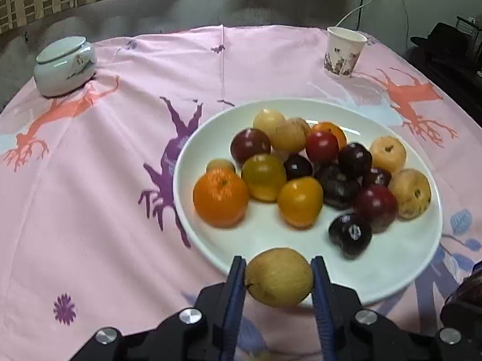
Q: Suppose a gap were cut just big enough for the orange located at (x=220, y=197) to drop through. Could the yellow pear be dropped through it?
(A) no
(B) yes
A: B
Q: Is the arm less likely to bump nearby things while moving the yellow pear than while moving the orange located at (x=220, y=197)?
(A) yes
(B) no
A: A
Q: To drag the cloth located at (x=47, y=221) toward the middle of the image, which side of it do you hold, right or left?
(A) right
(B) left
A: A
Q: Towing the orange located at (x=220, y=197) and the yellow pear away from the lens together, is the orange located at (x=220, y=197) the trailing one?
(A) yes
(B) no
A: B
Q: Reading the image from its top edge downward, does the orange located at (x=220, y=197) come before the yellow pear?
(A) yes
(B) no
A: A
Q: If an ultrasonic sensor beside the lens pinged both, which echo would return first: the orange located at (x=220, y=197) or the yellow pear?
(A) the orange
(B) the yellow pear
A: B
